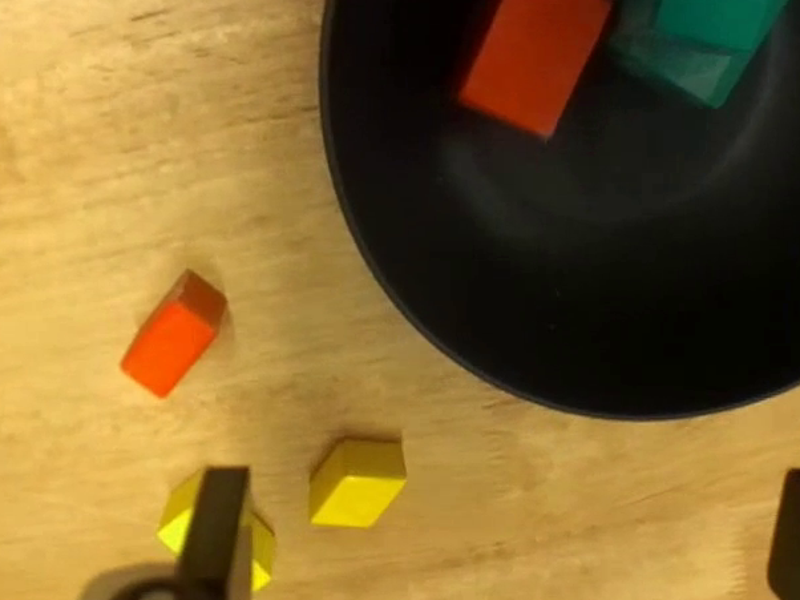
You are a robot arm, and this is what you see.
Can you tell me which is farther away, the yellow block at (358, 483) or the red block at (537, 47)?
the yellow block

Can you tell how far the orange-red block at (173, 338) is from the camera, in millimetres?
281 millimeters

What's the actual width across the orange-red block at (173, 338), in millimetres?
19 millimeters

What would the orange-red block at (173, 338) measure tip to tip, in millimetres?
40 millimeters

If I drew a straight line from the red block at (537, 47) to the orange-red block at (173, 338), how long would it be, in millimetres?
126 millimeters

